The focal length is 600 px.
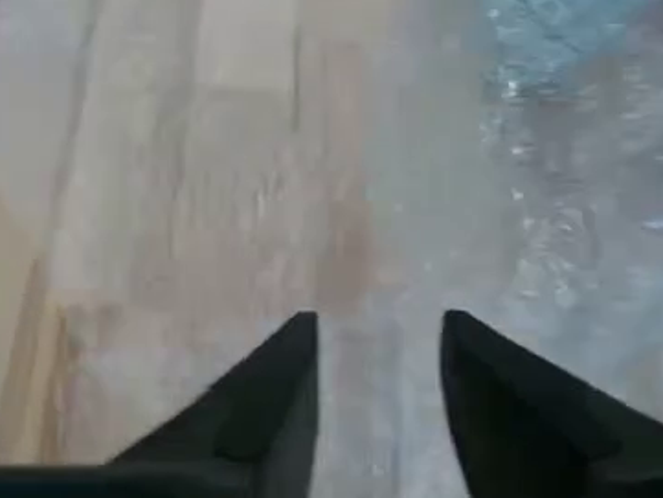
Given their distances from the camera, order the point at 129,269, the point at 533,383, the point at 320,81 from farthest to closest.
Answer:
the point at 320,81 > the point at 129,269 > the point at 533,383

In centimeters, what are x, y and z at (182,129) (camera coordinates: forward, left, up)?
(24.8, 6.2, 5.0)

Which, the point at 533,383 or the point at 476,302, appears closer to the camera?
the point at 533,383

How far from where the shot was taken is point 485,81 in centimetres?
28.0

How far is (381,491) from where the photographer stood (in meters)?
0.21

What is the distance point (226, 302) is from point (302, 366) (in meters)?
0.15

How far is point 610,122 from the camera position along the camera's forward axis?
0.922 ft

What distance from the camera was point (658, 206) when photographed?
267 mm

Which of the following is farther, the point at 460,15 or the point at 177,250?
the point at 460,15

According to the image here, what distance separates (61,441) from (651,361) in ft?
0.73

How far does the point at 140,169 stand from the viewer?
239 mm

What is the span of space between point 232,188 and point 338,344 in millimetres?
76

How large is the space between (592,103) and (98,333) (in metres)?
0.24

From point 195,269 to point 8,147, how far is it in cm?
9.1

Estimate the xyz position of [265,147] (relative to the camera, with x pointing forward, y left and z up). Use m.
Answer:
(0.250, 0.028, 0.043)

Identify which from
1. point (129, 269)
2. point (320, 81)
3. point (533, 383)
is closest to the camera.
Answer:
point (533, 383)

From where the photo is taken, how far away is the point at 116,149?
241 mm

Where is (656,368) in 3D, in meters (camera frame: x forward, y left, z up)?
(0.238, -0.130, -0.048)

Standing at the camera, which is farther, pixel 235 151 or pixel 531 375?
pixel 235 151

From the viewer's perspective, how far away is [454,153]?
10.33 inches

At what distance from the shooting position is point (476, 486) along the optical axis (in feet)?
0.29

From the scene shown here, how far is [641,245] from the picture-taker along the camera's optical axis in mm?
258

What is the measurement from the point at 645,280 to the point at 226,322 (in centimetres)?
17.6
